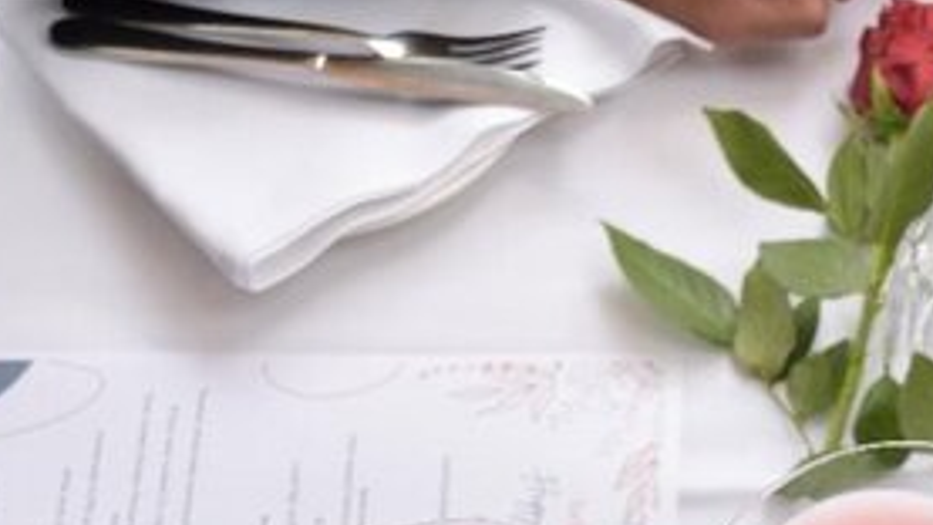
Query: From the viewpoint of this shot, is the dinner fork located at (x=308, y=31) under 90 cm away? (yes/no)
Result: no
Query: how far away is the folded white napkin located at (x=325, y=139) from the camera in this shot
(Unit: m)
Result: ~1.144 m
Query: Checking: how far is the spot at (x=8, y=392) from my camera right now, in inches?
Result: ~43.7 in
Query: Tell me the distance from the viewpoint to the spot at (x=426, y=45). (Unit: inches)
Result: ~45.6 in
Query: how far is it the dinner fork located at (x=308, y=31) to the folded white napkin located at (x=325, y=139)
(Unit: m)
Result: ~0.045 m
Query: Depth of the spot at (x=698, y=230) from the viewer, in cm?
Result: ~115.4 cm
